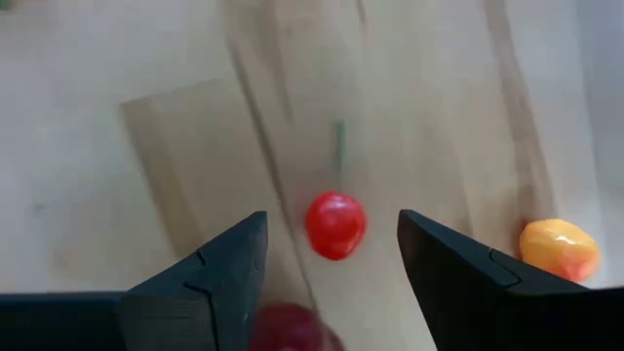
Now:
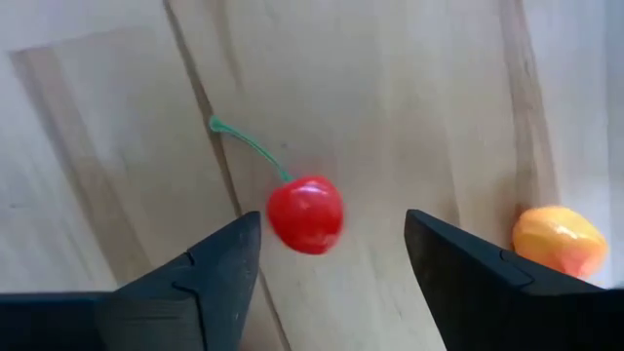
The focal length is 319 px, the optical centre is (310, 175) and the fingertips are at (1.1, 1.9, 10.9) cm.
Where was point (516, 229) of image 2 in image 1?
[522, 239]
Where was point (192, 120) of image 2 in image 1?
[252, 150]
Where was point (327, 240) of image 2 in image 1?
[350, 248]
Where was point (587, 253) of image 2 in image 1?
[584, 258]
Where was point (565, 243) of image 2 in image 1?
[564, 249]
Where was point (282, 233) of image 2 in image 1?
[312, 241]
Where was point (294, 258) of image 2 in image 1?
[325, 263]
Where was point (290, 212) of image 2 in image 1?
[318, 223]
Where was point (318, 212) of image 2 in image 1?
[342, 224]
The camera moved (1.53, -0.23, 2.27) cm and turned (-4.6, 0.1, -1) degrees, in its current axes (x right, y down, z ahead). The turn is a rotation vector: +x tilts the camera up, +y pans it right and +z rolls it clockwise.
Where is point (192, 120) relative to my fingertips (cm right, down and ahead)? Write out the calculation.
Match in image 1: (252, 150)
Lens distortion: small
With the camera's turn undone = (252, 150) rotated by (4.6, -0.1, 1) degrees = (252, 123)
Parallax in x = 252 - 192 = 60 px
Pixels from centre = 252 - 310 = -58 px
Depth = (focal length * move right - pixels from centre * move ahead) / parallax = (319 * 1.53 - (-58) * 2.27) / 60 = (488.07 - (-131.66)) / 60 = 619.73 / 60 = 10.3 cm
Right of the camera = (x - centre x) * depth / focal length = (192 - 310) * 10.3 / 319 = -3.8 cm
Down from the camera = (y - centre y) * depth / focal length = (120 - 175) * 10.3 / 319 = -1.8 cm
Offset = (right, down, depth) - fingertips = (-3.8, -1.8, 10.3) - (1.1, 1.9, 10.9) = (-4.9, -3.7, -0.6) cm
Would closing now pinch that exact spot? no
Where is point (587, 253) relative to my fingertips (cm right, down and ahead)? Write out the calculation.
Match in image 1: (584, 258)
Lens distortion: small, but the parallax is too slight for a reliable depth
Estimated depth: about 12.4 cm
Right of the camera = (x - centre x) * depth / focal length = (587 - 310) * 12.4 / 319 = 10.8 cm
Down from the camera = (y - centre y) * depth / focal length = (253 - 175) * 12.4 / 319 = 3.0 cm
Offset = (right, down, depth) - fingertips = (10.8, 3.0, 12.4) - (1.1, 1.9, 10.9) = (9.7, 1.1, 1.5) cm
Would closing now pinch that exact spot? no
